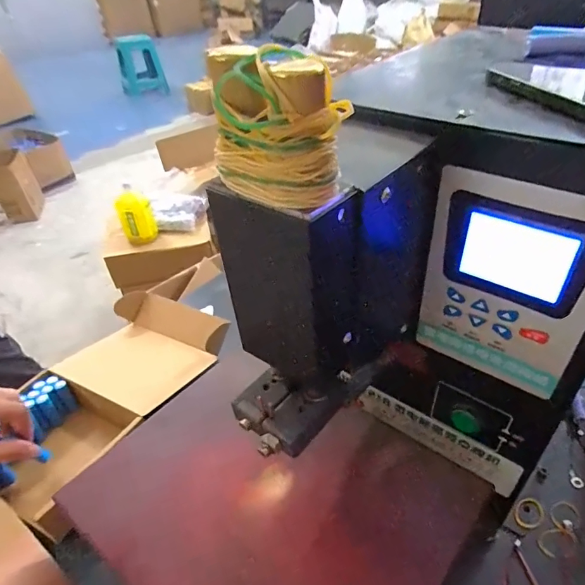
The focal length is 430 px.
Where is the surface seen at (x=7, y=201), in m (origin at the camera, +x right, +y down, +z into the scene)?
(-1.456, -0.464, 2.385)

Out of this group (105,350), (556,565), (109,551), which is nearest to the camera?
(109,551)

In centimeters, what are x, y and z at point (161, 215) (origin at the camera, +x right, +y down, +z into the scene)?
(-47.1, -27.6, 163.6)

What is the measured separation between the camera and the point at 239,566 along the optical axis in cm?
29.5

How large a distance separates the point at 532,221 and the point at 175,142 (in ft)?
5.900

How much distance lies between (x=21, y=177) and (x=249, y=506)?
8.388ft

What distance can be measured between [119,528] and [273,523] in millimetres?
117

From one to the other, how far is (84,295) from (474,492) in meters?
2.055

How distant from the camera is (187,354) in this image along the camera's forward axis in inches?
24.29

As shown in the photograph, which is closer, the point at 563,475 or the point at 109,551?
the point at 109,551

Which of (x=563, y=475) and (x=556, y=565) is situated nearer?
(x=556, y=565)

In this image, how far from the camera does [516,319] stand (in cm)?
28.2

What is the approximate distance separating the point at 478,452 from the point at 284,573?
0.661 feet

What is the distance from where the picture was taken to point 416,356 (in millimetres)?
362

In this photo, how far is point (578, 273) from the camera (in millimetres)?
241

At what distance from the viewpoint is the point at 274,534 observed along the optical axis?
1.015 ft

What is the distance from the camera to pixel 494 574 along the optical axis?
37.6cm

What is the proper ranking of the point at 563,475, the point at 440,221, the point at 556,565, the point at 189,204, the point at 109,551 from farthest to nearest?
the point at 189,204 → the point at 563,475 → the point at 556,565 → the point at 109,551 → the point at 440,221

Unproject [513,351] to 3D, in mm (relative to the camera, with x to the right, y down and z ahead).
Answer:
(157, 41, 294)

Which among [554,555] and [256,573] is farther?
[554,555]

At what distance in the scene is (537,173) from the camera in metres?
0.233

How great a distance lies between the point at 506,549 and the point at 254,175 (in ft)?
1.389

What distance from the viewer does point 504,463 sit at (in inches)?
14.31
